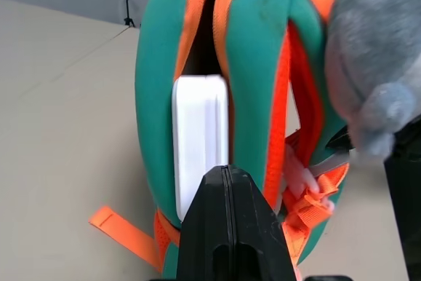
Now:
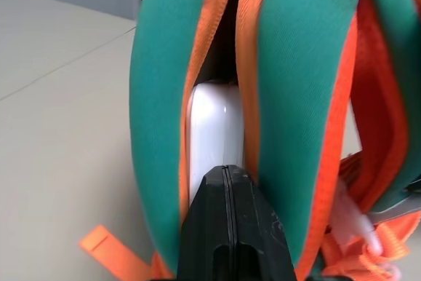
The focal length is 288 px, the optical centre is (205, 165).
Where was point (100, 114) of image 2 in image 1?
[98, 115]
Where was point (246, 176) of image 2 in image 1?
on the gripper
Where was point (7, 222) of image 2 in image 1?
[28, 207]
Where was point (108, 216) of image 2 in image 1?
[112, 199]
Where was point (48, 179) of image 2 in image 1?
[58, 172]
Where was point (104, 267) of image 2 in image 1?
[111, 238]
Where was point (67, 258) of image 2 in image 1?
[81, 233]
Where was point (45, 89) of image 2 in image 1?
[47, 95]
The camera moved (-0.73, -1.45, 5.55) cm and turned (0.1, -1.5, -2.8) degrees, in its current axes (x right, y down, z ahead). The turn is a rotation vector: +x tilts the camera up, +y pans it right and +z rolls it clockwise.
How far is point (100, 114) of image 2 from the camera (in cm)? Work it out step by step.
Match in image 1: (98, 115)
Lens distortion: small
With the camera's turn undone = (98, 115) rotated by (-0.1, 1.5, 2.8) degrees = (109, 111)
Parallax in x = 109 - 100 = 9 px, too small to triangulate
Depth ≈ 38.2 cm
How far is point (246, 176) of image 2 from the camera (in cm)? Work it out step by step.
Match in image 1: it moves with the camera, so can't triangulate
Depth ≈ 10.8 cm
